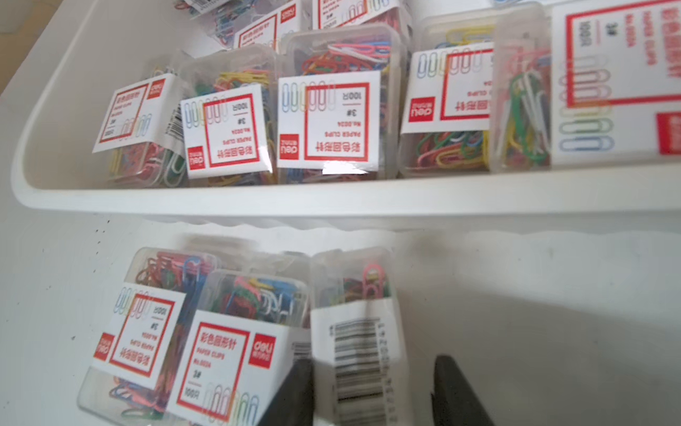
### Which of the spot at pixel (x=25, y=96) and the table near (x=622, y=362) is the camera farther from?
the spot at pixel (x=25, y=96)

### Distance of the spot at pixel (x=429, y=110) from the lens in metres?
0.13 m

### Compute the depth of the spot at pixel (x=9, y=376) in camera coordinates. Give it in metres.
0.25 m

